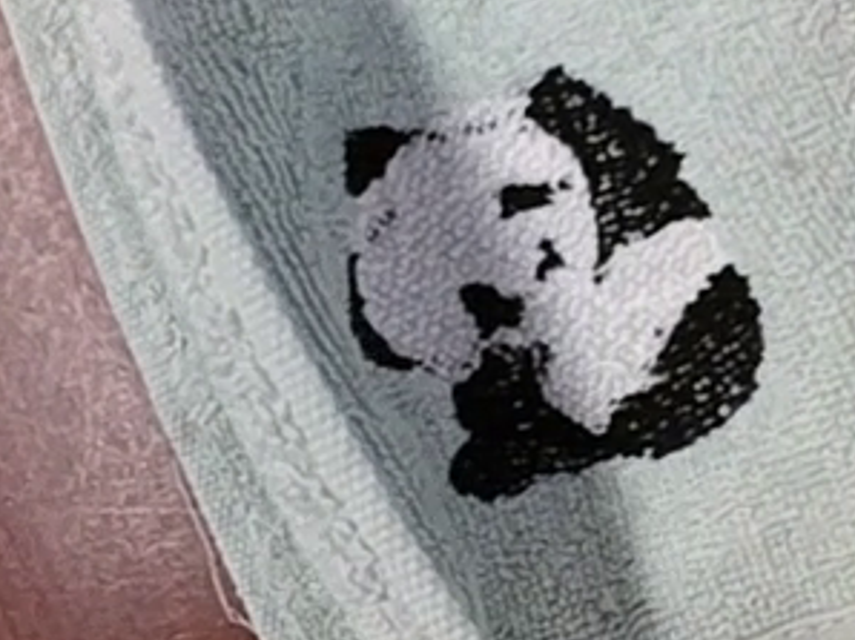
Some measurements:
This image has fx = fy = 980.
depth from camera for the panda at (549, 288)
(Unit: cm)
About 14 centimeters
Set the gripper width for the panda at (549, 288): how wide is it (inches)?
About 2 inches
